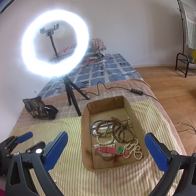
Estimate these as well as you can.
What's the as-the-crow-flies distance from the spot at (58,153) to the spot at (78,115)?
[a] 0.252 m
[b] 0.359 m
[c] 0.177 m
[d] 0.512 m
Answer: b
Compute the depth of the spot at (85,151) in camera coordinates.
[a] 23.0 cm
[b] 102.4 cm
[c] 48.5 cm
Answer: a
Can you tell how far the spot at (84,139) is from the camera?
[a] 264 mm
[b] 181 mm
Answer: a
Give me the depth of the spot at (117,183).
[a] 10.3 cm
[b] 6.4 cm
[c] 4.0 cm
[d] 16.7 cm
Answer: d
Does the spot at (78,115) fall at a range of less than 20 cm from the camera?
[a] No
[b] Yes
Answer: a
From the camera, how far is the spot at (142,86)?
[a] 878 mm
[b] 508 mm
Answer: b
